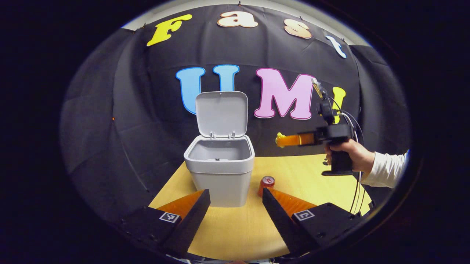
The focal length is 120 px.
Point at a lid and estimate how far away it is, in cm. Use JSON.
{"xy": [221, 105], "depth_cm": 41.2}
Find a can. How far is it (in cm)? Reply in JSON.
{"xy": [266, 182], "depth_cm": 43.0}
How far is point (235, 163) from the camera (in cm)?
28.7
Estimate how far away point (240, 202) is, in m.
0.384
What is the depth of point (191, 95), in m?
0.550
